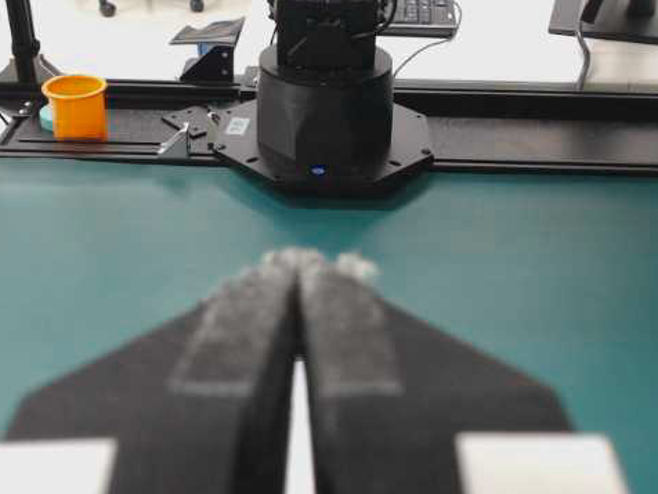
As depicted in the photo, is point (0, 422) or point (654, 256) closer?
point (0, 422)

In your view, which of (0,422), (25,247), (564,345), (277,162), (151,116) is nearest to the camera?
(0,422)

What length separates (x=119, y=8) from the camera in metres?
3.107

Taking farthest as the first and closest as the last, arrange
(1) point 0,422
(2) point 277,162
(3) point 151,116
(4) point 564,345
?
(3) point 151,116, (2) point 277,162, (4) point 564,345, (1) point 0,422

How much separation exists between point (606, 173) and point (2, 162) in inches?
22.00

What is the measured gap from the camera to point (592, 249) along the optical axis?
2.381 feet

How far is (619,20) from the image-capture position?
129.9cm

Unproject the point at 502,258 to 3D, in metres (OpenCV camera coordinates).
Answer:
(0.137, 0.009, 0.710)

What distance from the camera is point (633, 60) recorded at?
1.162 meters

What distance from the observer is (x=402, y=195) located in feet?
2.605

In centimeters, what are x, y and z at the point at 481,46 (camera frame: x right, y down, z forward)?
(20.1, -26.5, 118.8)

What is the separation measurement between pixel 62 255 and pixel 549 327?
1.207ft

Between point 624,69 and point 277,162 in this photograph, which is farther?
point 624,69

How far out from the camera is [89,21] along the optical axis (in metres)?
2.964

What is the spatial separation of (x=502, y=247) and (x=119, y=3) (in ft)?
9.013

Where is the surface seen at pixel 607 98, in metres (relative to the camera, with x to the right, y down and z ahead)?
(0.294, -0.156, 0.952)

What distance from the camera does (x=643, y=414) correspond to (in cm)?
55.9

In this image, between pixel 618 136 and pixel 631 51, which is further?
pixel 631 51

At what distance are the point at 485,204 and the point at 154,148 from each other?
30.9cm

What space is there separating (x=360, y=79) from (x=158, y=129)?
0.226 meters

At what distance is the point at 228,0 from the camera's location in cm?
334.7

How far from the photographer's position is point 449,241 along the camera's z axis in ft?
2.390

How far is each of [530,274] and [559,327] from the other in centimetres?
6.6
